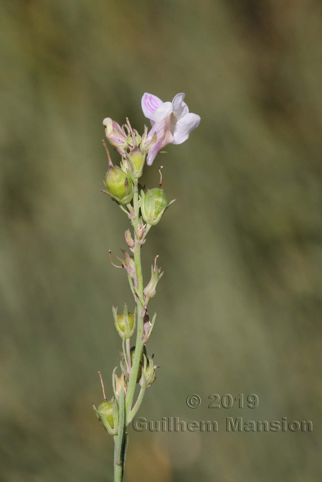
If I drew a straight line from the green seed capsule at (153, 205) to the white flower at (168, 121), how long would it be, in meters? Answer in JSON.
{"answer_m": 0.015}
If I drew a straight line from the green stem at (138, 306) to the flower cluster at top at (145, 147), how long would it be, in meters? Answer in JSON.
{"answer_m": 0.024}
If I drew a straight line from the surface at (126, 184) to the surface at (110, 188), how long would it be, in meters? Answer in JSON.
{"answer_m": 0.002}
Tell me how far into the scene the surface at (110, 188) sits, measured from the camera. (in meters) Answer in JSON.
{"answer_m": 0.096}
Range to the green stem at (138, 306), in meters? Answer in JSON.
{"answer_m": 0.099}
